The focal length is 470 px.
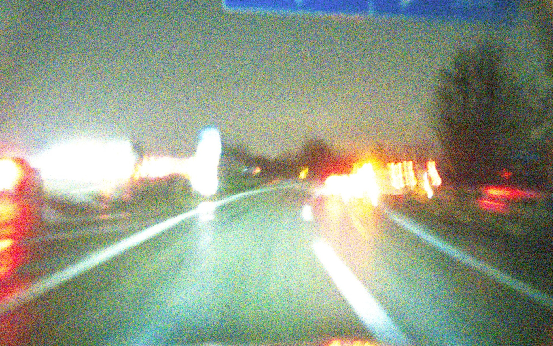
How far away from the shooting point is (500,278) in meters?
7.42

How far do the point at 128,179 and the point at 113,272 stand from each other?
46.5 meters

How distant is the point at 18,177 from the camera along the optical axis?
18.3 metres

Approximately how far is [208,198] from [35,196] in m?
7.92

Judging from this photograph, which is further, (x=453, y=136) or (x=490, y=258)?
(x=453, y=136)

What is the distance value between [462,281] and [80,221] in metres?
10.4

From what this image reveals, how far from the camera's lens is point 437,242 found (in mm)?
11250

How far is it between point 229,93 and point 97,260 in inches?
724

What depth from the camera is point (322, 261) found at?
8243 millimetres

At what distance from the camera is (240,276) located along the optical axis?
7.08 m

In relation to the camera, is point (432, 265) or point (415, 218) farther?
point (415, 218)

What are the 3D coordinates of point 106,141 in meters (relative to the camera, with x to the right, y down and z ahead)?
(-18.95, -2.98, 50.50)

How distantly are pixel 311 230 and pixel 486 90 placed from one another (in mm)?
21733

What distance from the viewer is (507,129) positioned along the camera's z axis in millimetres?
28983

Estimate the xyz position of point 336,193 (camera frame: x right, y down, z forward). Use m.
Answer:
(2.94, 1.18, 24.61)

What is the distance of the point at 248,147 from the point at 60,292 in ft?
75.1

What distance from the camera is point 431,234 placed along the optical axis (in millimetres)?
12720

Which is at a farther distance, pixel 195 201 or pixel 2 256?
pixel 195 201

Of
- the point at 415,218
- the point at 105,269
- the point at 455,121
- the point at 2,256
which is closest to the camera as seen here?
the point at 105,269

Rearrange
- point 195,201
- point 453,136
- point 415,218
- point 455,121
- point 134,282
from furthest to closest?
1. point 453,136
2. point 455,121
3. point 195,201
4. point 415,218
5. point 134,282

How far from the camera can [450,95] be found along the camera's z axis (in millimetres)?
31454

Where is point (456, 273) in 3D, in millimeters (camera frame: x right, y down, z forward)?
(2869, 1605, 7609)

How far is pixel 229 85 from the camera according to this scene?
91.7ft
